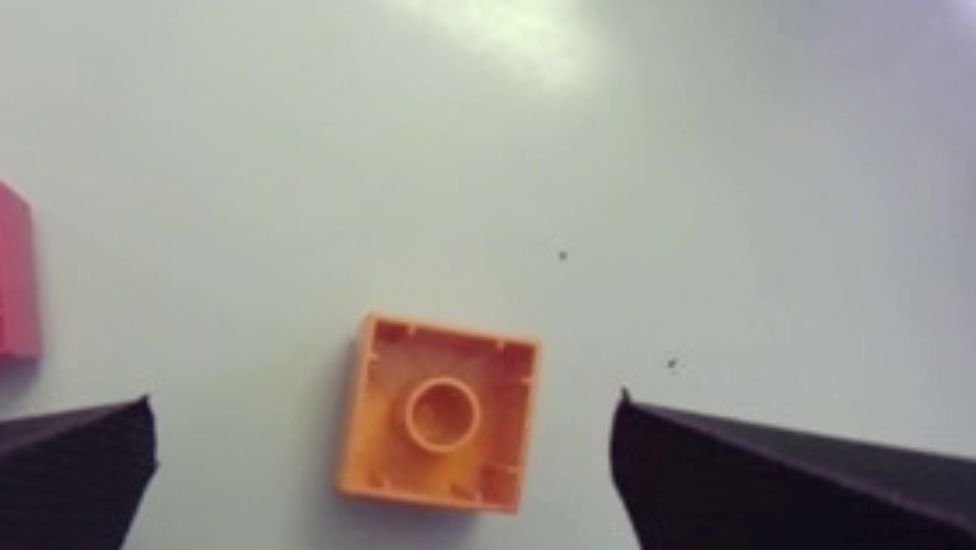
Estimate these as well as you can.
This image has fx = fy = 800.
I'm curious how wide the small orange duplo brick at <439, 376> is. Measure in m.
Roughly 0.031 m.

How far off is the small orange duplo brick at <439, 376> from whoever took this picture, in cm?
Its depth is about 13.7 cm.

